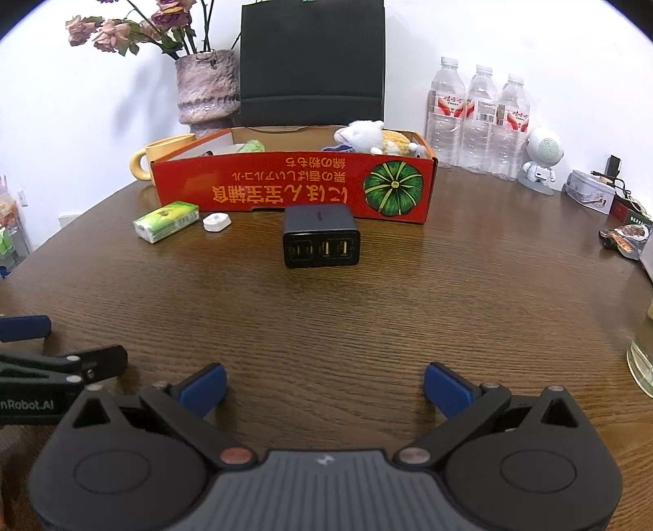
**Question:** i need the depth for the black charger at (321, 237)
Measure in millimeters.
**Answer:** 223

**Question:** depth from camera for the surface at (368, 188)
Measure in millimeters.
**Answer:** 286

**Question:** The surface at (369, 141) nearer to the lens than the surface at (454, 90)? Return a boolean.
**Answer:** true

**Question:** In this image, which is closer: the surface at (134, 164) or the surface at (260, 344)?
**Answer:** surface at (260, 344)

